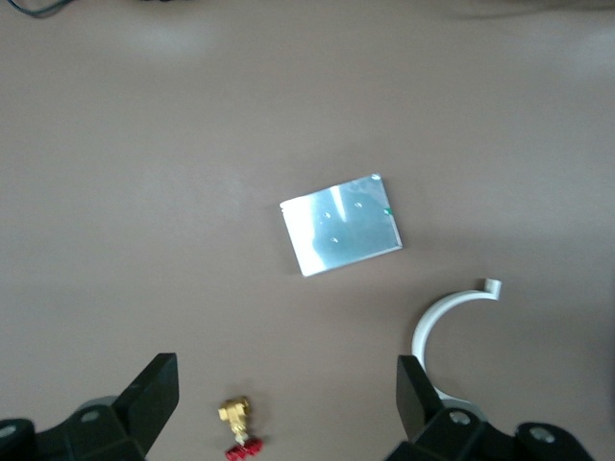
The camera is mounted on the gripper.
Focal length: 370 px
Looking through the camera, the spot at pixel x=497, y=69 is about 49.3 centimeters away.
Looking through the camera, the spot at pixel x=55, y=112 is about 52.4 centimeters away.
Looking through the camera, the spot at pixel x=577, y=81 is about 48.8 centimeters away.
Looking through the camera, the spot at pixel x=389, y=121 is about 50.2 centimeters away.
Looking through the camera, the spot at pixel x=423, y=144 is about 50.1 centimeters away.
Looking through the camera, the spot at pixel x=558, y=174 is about 49.4 centimeters away.
